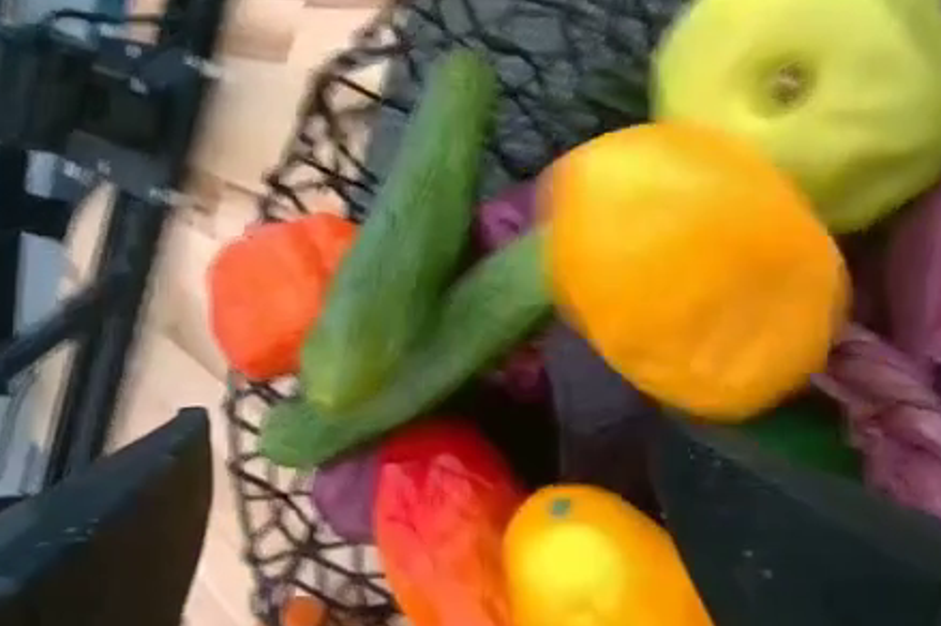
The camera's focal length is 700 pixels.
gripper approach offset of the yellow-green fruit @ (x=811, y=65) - 8cm.
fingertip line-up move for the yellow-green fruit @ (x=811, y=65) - Right 9cm / up 6cm.
